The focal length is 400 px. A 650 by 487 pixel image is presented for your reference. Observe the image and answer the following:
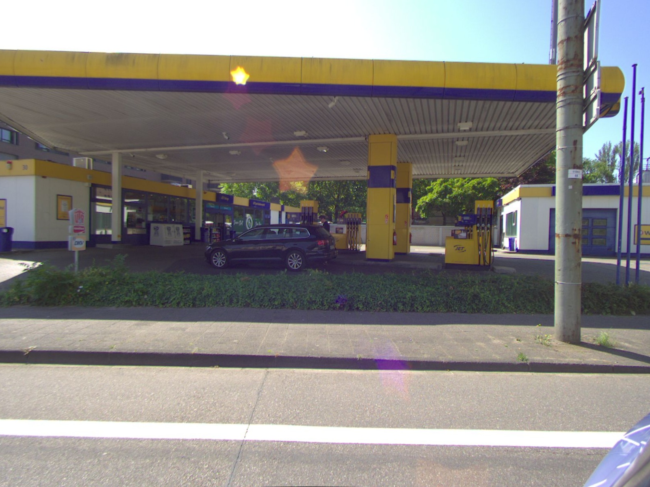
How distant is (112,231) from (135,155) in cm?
397

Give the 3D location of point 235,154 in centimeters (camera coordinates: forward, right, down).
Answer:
(1847, -417, -400)

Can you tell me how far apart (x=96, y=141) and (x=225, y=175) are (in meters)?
11.3

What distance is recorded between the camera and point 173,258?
16.5 m

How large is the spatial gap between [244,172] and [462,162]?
1335 centimetres

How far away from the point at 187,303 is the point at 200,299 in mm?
257

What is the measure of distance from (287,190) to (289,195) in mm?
3695

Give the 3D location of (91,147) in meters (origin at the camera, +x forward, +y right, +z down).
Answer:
(18.09, -10.73, -4.25)

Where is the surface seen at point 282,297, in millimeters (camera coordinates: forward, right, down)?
(7728, -816, 1002)

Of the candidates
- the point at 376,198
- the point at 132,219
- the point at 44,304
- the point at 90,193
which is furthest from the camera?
the point at 132,219

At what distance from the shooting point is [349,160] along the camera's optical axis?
20897 millimetres

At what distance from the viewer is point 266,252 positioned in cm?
1308

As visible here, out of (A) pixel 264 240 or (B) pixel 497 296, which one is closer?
(B) pixel 497 296

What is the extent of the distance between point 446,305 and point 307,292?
2673mm

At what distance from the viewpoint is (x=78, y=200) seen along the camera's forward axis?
58.1 feet

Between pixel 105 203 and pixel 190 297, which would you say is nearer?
pixel 190 297

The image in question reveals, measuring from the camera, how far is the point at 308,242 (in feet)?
41.9

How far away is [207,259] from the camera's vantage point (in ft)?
45.1

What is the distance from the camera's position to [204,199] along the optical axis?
88.9ft

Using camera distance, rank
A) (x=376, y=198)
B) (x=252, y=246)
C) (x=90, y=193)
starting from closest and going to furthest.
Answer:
(x=252, y=246) → (x=376, y=198) → (x=90, y=193)

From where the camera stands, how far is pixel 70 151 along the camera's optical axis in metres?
18.9

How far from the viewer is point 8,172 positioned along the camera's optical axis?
630 inches

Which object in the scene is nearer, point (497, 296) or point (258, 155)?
point (497, 296)
